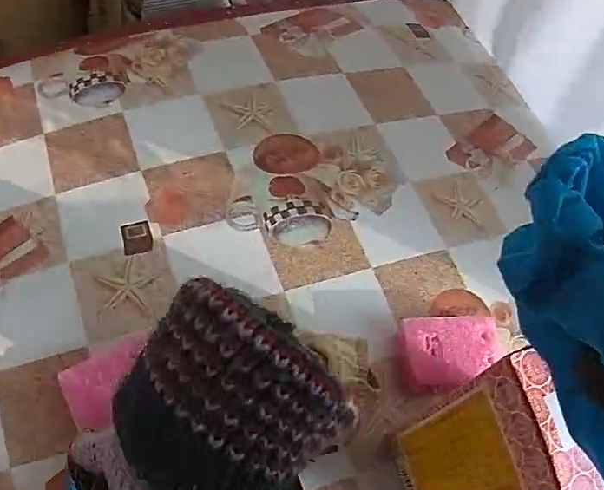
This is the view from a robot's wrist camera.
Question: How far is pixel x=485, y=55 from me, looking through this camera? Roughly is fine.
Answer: 54 centimeters

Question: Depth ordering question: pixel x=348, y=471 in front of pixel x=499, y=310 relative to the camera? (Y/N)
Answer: Y

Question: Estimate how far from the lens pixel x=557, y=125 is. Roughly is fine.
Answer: 49 centimeters

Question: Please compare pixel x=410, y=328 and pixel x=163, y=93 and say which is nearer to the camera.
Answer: pixel x=410, y=328

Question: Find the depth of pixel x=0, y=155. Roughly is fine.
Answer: 37 centimeters

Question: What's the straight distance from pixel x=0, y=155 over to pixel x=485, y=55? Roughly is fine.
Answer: 48 centimeters

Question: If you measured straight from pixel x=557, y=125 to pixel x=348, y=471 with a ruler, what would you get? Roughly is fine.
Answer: 40 centimeters

